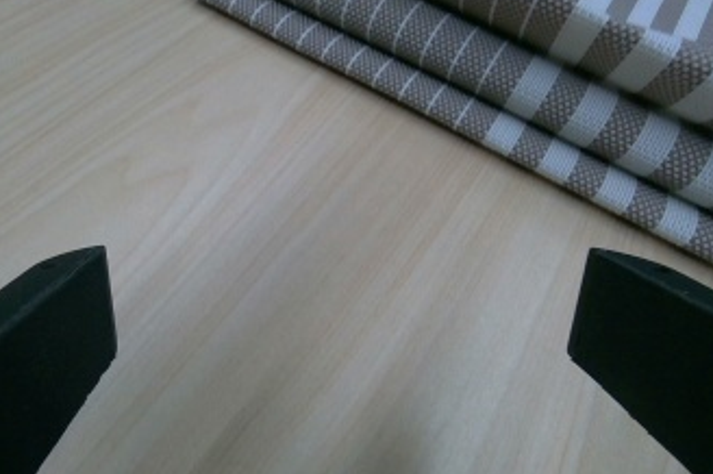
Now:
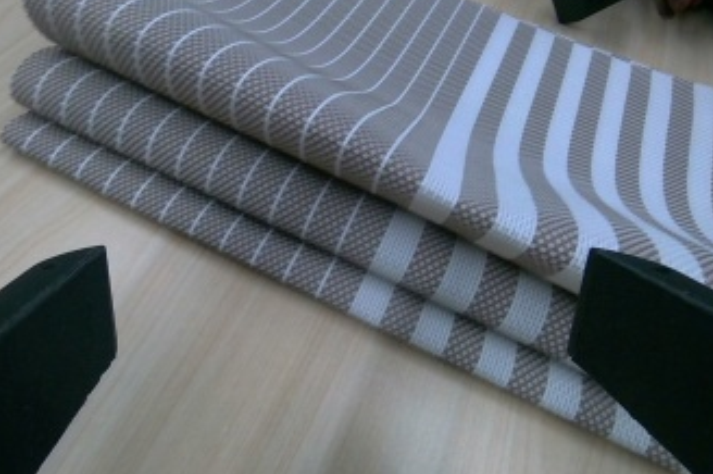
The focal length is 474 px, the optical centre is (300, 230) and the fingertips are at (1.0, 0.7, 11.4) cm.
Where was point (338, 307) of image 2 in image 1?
[474, 135]
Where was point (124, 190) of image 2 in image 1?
[291, 32]
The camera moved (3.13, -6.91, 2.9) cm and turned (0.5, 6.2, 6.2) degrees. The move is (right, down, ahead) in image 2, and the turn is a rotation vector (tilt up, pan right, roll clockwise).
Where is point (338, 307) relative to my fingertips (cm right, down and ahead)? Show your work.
In image 1: (474, 135)
Lens distortion: small
Without the rotation = (474, 135) rotated by (-0.5, -6.2, -6.2) degrees = (407, 127)
Disparity in y = 127 − 307 = -180 px
Pixels from centre = 127 − 230 = -103 px
Depth = (focal length × move down − pixels from centre × move ahead) ÷ disparity = (474 × (-6.91) − (-103) × 2.9) ÷ (-180) = (-3275.34 − (-298.7)) ÷ (-180) = -2976.64 ÷ (-180) = 16.5 cm
Right of the camera = (x − centre x) × depth ÷ focal length = (338 − 300) × 16.5 ÷ 474 = 1.3 cm
Down from the camera = (y − centre y) × depth ÷ focal length = (307 − 230) × 16.5 ÷ 474 = 2.7 cm
From the fingertips = (right, down, depth) − fingertips = (1.3, 2.7, 16.5) − (1.0, 0.7, 11.4) = (0.3, 2.0, 5.1) cm
Would the fingertips close on that exact spot? no
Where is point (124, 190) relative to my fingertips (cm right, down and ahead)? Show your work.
In image 1: (291, 32)
Lens distortion: small
Without the rotation = (291, 32) rotated by (-0.5, -6.2, -6.2) degrees = (218, 40)
Disparity in y = 40 − 190 = -150 px
Pixels from centre = 40 − 230 = -190 px
Depth = (focal length × move down − pixels from centre × move ahead) ÷ disparity = (474 × (-6.91) − (-190) × 2.9) ÷ (-150) = (-3275.34 − (-551)) ÷ (-150) = -2724.34 ÷ (-150) = 18.2 cm
Right of the camera = (x − centre x) × depth ÷ focal length = (124 − 300) × 18.2 ÷ 474 = -6.8 cm
Down from the camera = (y − centre y) × depth ÷ focal length = (190 − 230) × 18.2 ÷ 474 = -1.5 cm
From the fingertips = (right, down, depth) − fingertips = (-6.8, -1.5, 18.2) − (1.0, 0.7, 11.4) = (-7.8, -2.2, 6.8) cm
Would the fingertips close on that exact spot? no
